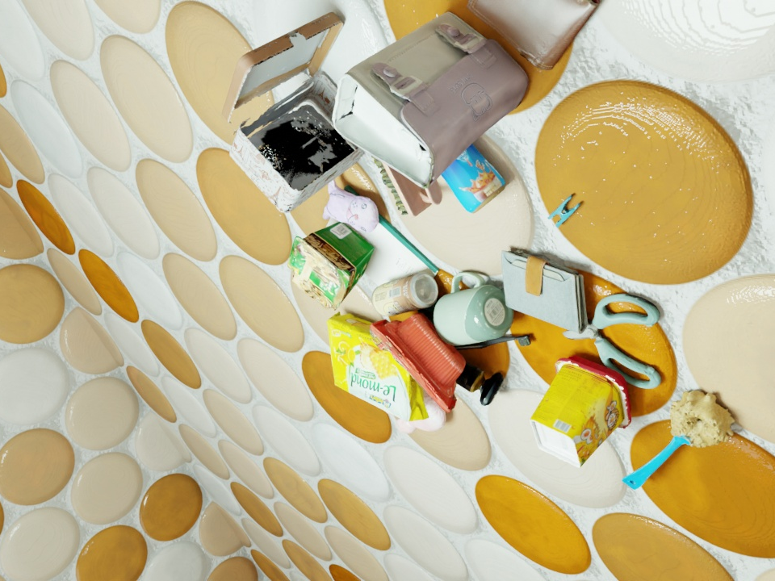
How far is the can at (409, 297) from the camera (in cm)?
123.1
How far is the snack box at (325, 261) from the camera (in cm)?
125.5
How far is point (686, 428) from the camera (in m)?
1.034
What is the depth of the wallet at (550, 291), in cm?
103.7
